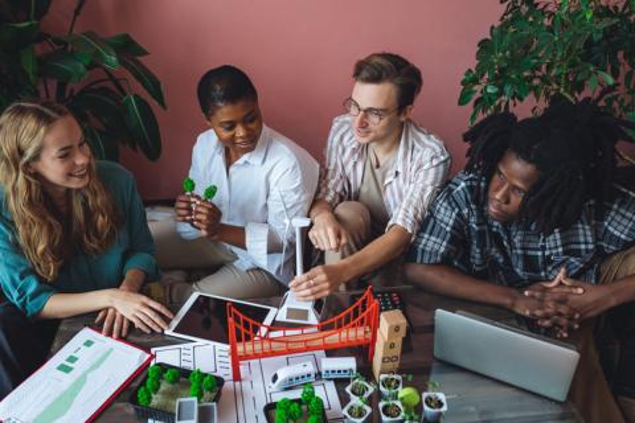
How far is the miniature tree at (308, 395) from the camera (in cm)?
97.7
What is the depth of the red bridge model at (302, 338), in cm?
110.4
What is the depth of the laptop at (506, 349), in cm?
108.2
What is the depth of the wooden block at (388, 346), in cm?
106.9
